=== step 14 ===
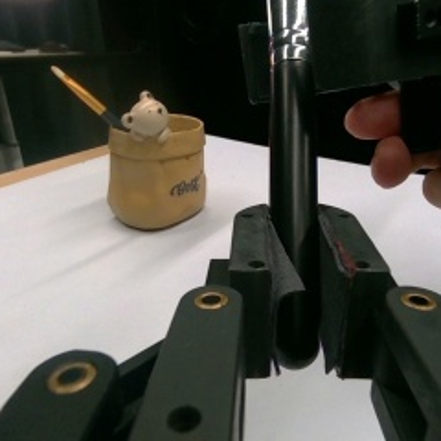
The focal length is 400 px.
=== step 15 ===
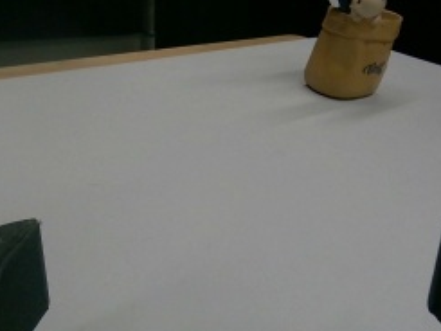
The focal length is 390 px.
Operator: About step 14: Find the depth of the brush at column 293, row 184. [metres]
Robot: The brush at column 293, row 184 lies at roughly 0.087 meters from the camera.
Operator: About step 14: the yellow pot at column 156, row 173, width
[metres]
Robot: In reality, the yellow pot at column 156, row 173 is 0.073 meters wide.
